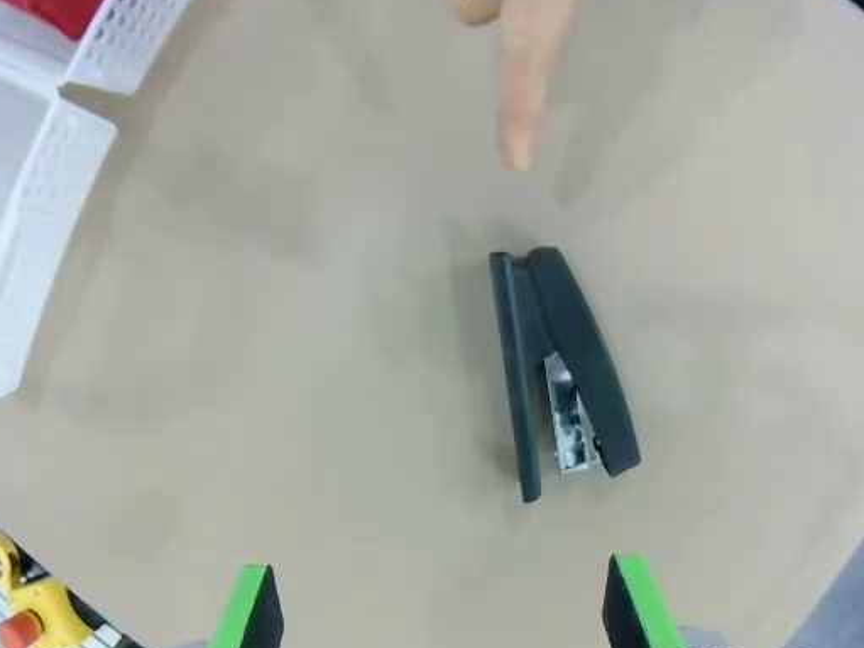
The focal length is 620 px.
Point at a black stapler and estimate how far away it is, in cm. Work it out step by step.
Pixel: (552, 335)
Opposite edges: (543, 248), (580, 470)
Size in pixels = √((580 - 543)² + (470 - 248)²) = 225 px
Physical size ≈ 10.7 cm
Depth = focal length · physical size / size in pixels = 620 · 10.7 / 225 = 29.5 cm
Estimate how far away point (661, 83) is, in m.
0.271
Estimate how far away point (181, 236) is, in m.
0.323
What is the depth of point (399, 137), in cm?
29.7
